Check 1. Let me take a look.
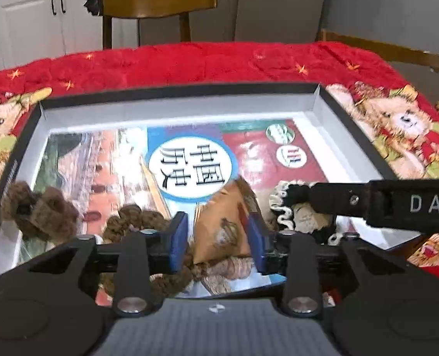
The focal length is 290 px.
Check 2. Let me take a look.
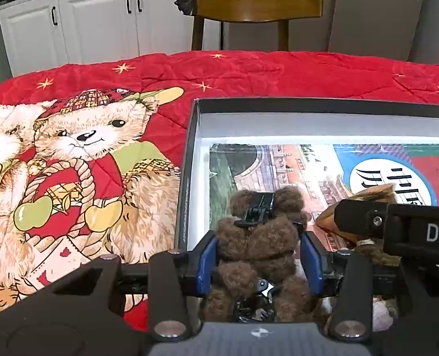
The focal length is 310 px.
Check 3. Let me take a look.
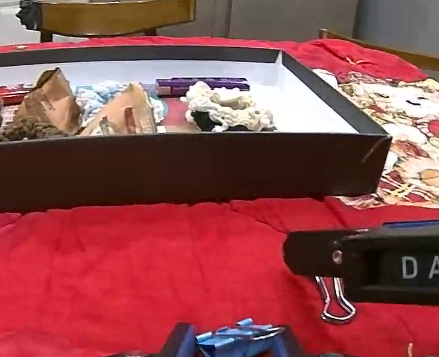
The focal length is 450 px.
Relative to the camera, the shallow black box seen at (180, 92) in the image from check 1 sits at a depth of 29.3 cm.
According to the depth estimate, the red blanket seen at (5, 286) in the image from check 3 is 18.2 cm from the camera.
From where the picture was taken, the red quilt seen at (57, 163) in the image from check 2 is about 25.8 cm away.
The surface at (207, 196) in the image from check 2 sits 21.8 cm from the camera.
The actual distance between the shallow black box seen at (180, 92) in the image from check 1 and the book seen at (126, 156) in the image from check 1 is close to 8.9 cm.
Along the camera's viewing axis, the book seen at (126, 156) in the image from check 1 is 25.9 cm out.
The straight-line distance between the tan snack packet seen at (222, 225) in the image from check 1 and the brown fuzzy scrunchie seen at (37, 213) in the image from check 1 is 12.1 cm.
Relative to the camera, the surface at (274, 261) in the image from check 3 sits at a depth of 21.4 cm.
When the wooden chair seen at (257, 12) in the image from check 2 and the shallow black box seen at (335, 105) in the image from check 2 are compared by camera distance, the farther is the wooden chair.
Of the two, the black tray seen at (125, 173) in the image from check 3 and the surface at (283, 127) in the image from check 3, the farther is the surface at (283, 127) in the image from check 3.
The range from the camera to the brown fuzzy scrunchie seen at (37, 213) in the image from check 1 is 16.1 cm.
